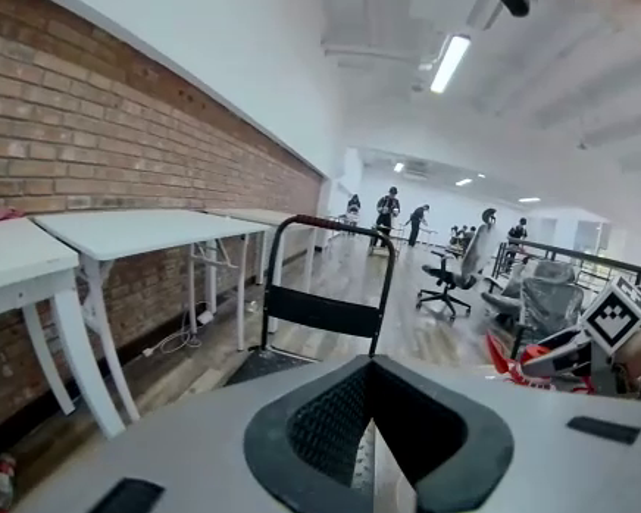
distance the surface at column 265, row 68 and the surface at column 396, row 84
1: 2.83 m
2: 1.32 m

1: 2.83 m

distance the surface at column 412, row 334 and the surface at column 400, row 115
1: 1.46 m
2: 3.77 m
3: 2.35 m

2: 3.77 m

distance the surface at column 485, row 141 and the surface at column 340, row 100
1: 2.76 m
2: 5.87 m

1: 2.76 m

